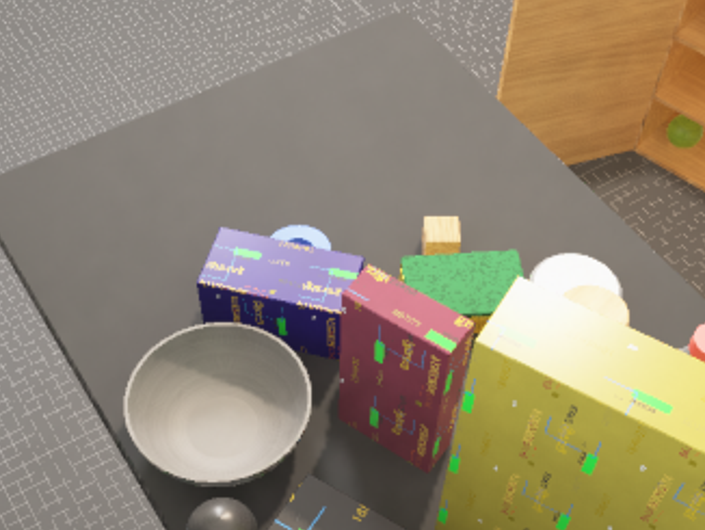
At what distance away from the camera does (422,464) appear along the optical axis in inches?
33.50

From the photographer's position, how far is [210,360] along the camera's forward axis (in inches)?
35.55

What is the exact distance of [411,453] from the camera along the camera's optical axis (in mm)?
850

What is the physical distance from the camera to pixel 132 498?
5.531 ft

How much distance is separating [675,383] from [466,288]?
39.0cm

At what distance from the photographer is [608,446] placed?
1.894 ft

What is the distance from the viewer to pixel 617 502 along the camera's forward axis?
2.007 ft

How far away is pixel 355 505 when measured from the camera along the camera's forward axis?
795mm

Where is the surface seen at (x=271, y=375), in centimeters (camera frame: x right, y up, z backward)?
(-7.1, -9.7, -89.5)

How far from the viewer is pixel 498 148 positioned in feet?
3.62

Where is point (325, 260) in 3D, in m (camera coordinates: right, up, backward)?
(-0.024, 0.003, -0.909)
